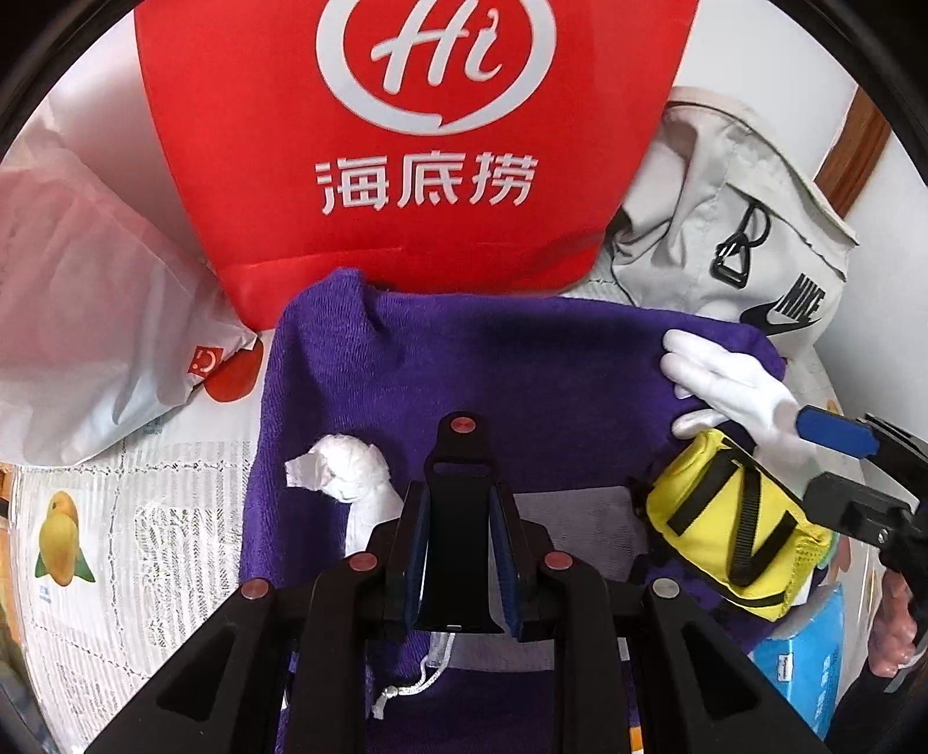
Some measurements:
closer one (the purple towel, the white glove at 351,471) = white glove
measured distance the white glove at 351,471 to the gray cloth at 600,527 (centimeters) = 11.8
